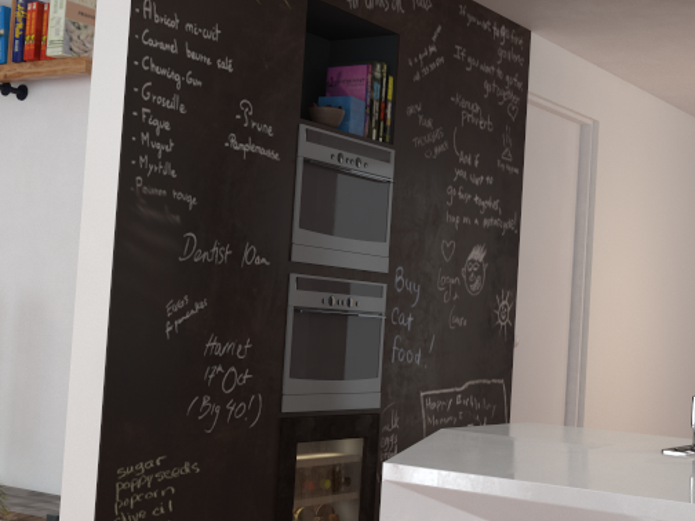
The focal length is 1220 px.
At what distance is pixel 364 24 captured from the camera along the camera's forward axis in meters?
4.49

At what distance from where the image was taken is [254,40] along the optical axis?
154 inches

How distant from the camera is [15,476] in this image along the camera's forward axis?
4393mm

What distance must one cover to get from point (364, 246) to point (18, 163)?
4.28ft

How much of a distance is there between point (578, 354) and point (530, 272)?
0.62 m

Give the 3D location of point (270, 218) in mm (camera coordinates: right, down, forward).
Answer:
(-249, -137, 3998)

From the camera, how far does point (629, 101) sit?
6.49 m

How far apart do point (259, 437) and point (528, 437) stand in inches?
54.8

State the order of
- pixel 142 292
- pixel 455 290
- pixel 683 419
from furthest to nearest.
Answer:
pixel 683 419
pixel 455 290
pixel 142 292

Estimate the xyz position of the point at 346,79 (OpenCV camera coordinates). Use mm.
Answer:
(-2, -673, 4544)

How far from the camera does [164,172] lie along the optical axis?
3.59 metres

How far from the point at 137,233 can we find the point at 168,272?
173 mm

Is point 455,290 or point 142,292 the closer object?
point 142,292

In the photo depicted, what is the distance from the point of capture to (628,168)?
21.3 feet

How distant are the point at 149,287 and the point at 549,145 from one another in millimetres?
2891

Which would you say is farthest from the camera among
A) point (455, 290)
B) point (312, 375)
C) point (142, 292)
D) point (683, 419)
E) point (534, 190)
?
point (683, 419)

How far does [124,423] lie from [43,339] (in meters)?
1.01

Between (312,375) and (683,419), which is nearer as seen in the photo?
(312,375)

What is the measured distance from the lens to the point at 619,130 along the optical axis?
6388 millimetres

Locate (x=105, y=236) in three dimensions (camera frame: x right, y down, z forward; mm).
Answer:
(-679, -68, 3460)

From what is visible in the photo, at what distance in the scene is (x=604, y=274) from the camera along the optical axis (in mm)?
6267

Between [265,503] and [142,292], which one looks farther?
[265,503]

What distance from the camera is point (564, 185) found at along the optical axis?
19.9 feet
